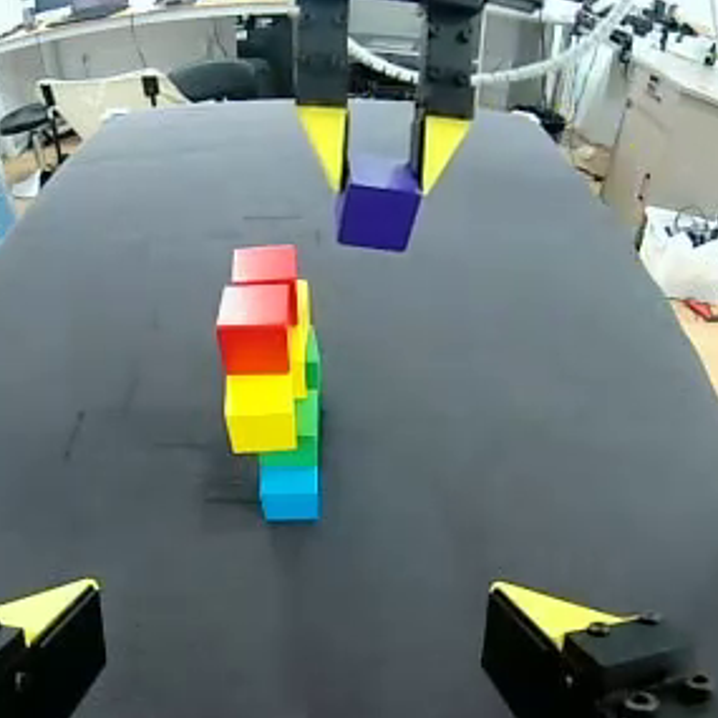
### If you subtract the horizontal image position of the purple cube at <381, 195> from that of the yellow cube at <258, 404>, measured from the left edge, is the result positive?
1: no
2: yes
1

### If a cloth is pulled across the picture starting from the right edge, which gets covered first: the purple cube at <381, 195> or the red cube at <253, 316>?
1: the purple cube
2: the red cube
1

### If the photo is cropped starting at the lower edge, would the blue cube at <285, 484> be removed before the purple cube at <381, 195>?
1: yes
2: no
1

